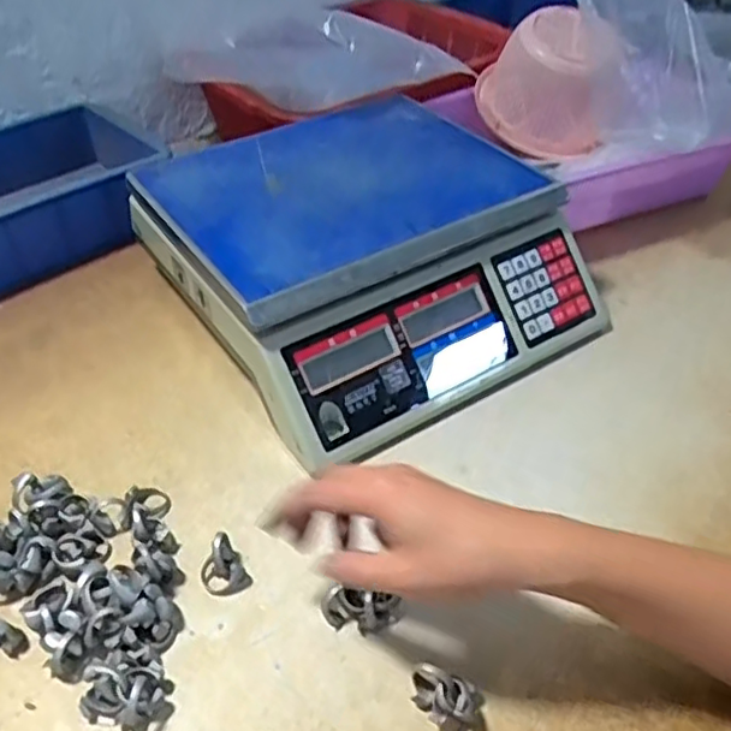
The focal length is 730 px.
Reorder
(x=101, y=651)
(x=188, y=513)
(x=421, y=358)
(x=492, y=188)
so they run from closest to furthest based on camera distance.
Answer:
(x=101, y=651)
(x=188, y=513)
(x=421, y=358)
(x=492, y=188)

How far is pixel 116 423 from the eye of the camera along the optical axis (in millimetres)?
534

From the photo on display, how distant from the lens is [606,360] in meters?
0.58

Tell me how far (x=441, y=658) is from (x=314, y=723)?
76 mm

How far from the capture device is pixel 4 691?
1.274ft

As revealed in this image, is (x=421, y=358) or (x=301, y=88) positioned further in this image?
(x=301, y=88)

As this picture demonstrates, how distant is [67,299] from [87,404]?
149 millimetres

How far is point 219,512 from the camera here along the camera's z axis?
474mm

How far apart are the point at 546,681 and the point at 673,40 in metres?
0.56

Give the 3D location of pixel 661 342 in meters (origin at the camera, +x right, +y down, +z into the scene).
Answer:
(0.238, -0.019, 0.590)

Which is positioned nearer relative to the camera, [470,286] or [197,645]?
[197,645]

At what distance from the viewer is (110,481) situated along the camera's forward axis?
495 mm

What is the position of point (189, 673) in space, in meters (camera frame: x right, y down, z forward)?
(-0.095, 0.166, 0.395)

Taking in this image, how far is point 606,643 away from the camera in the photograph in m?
0.40

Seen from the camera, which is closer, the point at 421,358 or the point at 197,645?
the point at 197,645

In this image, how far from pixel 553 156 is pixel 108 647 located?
600 millimetres

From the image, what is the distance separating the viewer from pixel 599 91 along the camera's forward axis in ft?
2.22

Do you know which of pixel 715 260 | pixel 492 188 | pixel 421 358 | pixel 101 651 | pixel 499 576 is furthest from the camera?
pixel 715 260

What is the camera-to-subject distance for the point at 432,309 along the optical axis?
21.21 inches

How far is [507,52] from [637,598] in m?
0.57

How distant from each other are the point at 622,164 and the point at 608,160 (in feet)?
0.04

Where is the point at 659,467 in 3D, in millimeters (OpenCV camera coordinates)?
(197, 68, 493)

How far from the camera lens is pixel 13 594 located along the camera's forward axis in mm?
429
